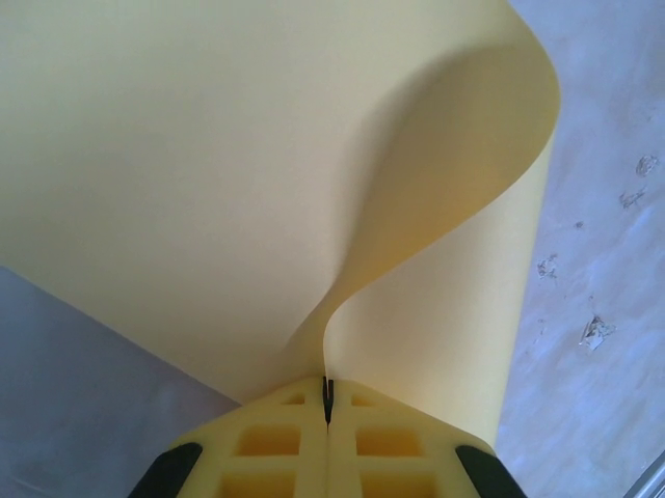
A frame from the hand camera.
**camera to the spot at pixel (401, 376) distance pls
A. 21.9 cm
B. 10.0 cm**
B

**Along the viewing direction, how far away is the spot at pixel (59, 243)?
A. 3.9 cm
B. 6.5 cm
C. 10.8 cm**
B

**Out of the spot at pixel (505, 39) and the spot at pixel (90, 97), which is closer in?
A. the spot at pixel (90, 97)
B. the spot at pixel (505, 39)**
A

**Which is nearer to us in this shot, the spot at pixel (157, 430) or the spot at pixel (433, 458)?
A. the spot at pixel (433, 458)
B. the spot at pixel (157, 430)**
A

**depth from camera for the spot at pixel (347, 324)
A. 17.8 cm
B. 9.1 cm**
B

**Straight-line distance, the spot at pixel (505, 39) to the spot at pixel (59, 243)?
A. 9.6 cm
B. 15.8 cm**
A

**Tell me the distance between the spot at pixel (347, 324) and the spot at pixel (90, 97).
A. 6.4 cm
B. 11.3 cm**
A

